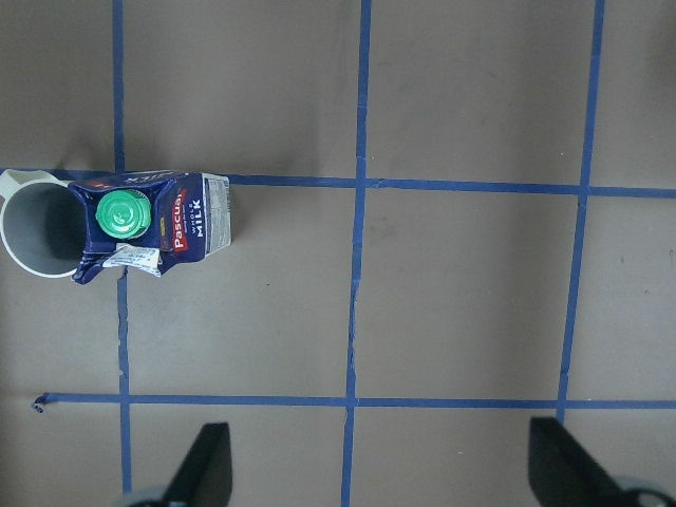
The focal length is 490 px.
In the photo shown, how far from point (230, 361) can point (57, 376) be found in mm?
183

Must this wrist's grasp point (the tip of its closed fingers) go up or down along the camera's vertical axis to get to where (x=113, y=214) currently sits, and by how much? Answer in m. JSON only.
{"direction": "up", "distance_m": 0.083}

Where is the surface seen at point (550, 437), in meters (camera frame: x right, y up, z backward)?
(0.057, -0.049, -0.131)

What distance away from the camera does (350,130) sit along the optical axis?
0.493 m

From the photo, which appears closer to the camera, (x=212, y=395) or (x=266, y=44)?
(x=266, y=44)

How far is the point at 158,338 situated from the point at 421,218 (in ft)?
0.993

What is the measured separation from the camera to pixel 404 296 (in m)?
0.519

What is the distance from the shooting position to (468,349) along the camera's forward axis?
53.1cm

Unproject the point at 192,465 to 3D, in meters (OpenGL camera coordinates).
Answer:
(-0.036, -0.052, -0.120)

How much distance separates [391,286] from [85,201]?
0.306 meters

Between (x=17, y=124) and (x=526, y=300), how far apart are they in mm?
550

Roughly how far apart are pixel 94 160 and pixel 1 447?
327mm

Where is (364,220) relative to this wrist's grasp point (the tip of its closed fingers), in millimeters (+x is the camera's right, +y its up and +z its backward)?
(14, 94, -346)

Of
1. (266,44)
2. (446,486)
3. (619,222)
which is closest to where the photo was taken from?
(266,44)

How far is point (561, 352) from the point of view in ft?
1.760

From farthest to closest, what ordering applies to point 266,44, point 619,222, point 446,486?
point 446,486 → point 619,222 → point 266,44

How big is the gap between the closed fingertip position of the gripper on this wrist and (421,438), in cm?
41.7

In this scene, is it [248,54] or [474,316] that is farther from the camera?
[474,316]

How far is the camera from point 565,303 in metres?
0.529

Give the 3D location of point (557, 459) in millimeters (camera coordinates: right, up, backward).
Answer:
(56, -53, -126)

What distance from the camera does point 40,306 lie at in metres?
0.507

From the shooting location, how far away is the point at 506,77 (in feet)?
1.612

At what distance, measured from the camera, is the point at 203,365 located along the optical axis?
1.712ft

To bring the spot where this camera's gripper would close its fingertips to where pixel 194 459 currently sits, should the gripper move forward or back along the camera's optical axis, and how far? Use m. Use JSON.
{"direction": "back", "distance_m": 0.037}

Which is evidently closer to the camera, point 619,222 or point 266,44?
point 266,44

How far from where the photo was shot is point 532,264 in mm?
521

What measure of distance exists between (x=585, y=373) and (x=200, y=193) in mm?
449
